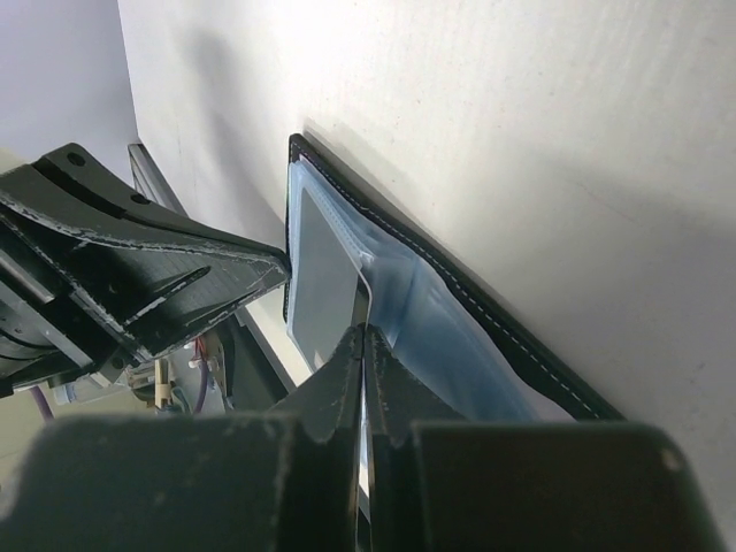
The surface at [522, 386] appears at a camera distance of 0.104m.
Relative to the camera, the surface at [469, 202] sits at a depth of 0.117m.
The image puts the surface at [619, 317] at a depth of 0.091m.
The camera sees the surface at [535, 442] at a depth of 0.032m.
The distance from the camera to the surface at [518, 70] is 0.097m.
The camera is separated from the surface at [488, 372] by 0.112m.
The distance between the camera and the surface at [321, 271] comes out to 0.170m.
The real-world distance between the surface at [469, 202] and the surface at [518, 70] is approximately 0.033m.
